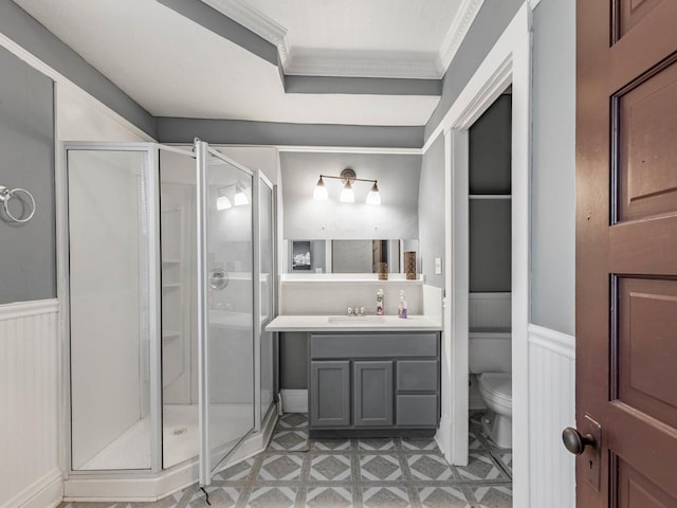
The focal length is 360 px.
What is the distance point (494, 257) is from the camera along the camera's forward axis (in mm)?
2779

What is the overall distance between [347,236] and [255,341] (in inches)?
45.3

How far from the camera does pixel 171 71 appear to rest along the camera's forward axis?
6.95 ft

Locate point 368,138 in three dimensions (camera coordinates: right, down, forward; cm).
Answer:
(25, -95, 297)

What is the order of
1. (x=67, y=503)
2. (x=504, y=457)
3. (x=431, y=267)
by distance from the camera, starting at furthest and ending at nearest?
(x=431, y=267) > (x=504, y=457) > (x=67, y=503)

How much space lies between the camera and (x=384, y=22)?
6.43 ft

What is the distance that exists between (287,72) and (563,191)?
1.88 m

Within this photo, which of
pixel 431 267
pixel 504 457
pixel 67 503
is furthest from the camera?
pixel 431 267

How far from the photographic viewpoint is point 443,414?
2354 mm

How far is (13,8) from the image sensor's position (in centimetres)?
157

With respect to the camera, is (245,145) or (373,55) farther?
(245,145)

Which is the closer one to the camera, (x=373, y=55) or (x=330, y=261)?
(x=373, y=55)

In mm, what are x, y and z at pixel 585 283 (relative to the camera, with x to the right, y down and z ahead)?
(521, 61, 762)

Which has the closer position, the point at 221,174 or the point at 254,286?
the point at 221,174

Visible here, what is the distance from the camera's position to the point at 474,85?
176cm

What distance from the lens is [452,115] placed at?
212 centimetres

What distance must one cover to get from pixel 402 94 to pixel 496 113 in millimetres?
829

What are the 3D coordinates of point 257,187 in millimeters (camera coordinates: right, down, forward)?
(-544, -445, 2432)

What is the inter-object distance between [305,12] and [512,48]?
1.08 metres

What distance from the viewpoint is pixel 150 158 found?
188cm

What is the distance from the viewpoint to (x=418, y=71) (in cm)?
238

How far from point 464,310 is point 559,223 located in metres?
1.14

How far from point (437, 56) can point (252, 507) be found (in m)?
2.78
